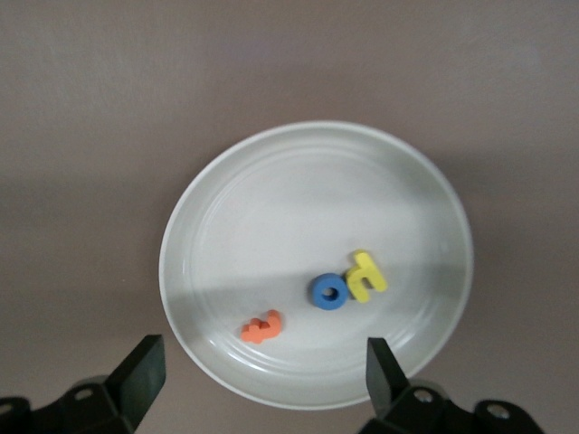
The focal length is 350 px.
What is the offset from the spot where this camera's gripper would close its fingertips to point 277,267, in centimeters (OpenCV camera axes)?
(0.1, -2.6, 7.7)

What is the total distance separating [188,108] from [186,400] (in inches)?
8.62

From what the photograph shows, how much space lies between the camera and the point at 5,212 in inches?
8.97

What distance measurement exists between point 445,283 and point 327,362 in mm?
103

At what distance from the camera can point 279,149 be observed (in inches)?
8.34

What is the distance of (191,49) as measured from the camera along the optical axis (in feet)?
0.677

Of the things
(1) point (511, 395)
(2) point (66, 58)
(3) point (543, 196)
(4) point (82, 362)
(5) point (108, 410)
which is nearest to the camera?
(5) point (108, 410)

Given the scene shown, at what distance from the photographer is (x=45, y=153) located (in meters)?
0.219

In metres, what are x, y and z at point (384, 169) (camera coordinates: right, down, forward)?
(0.058, -0.031, 0.219)

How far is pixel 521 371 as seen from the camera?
0.904 feet

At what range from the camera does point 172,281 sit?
223 mm

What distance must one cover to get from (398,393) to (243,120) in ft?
0.561

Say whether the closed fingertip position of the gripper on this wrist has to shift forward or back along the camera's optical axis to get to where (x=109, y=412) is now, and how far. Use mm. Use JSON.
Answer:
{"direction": "back", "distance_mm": 65}

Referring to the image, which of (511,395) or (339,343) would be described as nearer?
(339,343)

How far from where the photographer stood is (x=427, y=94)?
0.717ft

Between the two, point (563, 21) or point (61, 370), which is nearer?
point (563, 21)

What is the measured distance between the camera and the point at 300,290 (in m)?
0.247

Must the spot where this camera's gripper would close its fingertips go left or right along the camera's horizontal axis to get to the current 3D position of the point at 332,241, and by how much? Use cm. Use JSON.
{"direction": "right", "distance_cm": 3.8}

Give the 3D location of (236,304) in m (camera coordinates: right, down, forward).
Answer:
(-0.039, 0.060, 0.246)

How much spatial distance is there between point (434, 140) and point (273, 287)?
14.6 cm

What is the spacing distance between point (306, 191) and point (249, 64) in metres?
0.085

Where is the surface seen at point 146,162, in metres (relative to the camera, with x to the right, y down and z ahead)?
(-0.093, -0.036, 0.223)

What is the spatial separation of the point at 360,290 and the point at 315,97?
13.1 centimetres

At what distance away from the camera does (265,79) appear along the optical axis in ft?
0.697

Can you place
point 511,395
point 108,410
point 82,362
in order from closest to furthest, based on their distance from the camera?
point 108,410 → point 82,362 → point 511,395

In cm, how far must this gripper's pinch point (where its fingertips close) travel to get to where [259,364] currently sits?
10.3

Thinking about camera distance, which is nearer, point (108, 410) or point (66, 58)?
point (108, 410)
